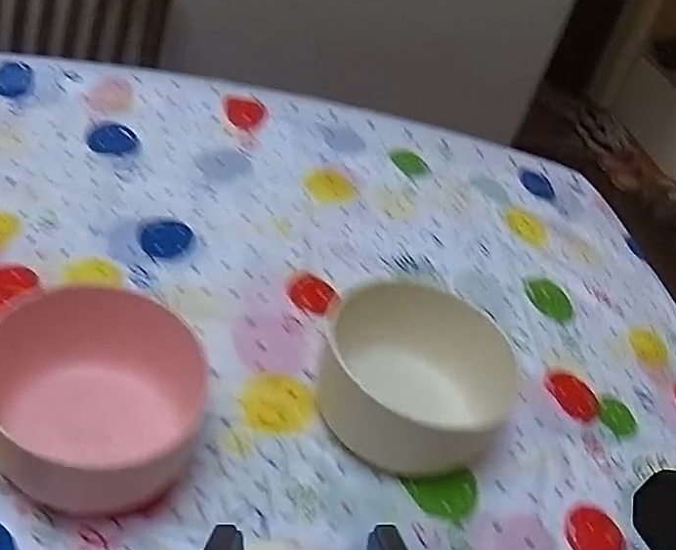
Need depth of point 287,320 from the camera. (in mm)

459mm from the camera.

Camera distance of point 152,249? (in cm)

Roughly 47.6cm from the viewpoint.

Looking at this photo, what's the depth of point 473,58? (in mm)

The depth is 1411mm.

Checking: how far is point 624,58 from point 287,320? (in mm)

Estimated: 3033mm.

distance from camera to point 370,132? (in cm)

Close to 68.8cm.

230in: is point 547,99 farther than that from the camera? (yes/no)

No.

